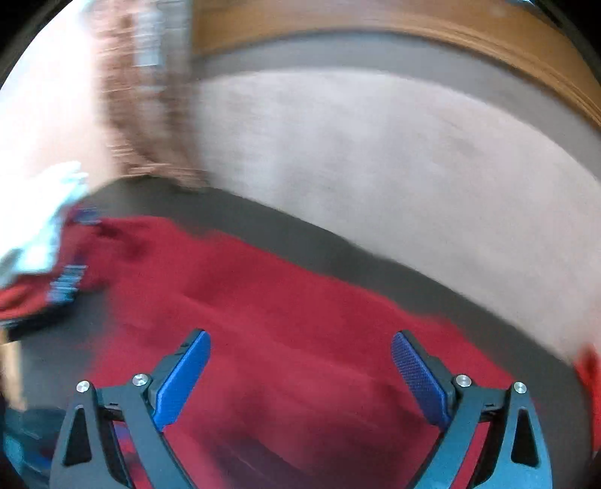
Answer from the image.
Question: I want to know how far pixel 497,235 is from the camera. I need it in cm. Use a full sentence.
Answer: In camera coordinates, pixel 497,235 has a depth of 22.0 cm.

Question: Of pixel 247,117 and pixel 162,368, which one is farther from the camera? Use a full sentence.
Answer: Of pixel 162,368 and pixel 247,117, the one farther from the camera is pixel 247,117.

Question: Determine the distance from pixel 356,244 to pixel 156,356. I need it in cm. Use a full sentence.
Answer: distance from pixel 356,244 to pixel 156,356 is roughly 32.9 cm

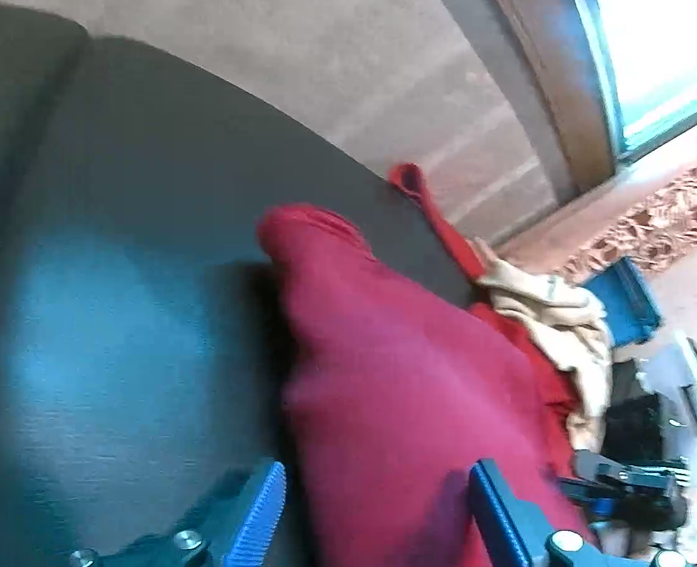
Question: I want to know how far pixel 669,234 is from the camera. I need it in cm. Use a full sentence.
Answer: In camera coordinates, pixel 669,234 has a depth of 80.5 cm.

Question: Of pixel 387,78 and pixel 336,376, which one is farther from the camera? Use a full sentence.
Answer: Of pixel 336,376 and pixel 387,78, the one farther from the camera is pixel 387,78.

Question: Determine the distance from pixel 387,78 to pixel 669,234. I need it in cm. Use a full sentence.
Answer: distance from pixel 387,78 to pixel 669,234 is roughly 92.4 cm

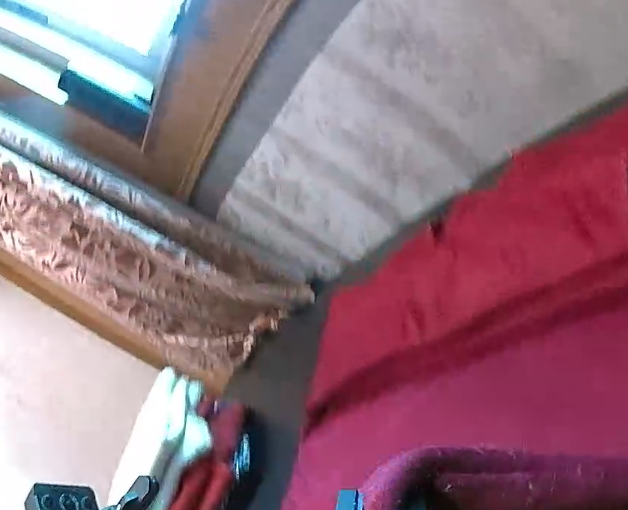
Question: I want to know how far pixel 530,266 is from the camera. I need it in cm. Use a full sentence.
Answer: In camera coordinates, pixel 530,266 has a depth of 29.2 cm.

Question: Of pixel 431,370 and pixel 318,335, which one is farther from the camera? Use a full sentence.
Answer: Of pixel 318,335 and pixel 431,370, the one farther from the camera is pixel 318,335.

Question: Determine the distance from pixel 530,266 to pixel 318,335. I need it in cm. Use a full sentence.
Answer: distance from pixel 530,266 to pixel 318,335 is roughly 47.8 cm

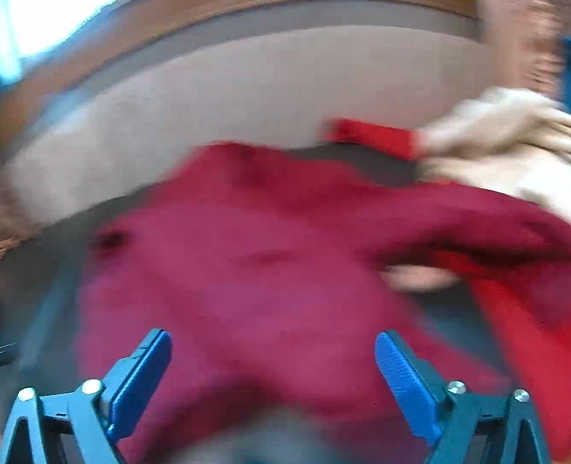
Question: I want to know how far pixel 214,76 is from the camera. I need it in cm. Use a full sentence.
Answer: In camera coordinates, pixel 214,76 has a depth of 46.7 cm.

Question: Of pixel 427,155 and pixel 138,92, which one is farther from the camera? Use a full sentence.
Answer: Of pixel 138,92 and pixel 427,155, the one farther from the camera is pixel 138,92.

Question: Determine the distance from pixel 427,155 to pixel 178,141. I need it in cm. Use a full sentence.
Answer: distance from pixel 427,155 to pixel 178,141 is roughly 50.6 cm

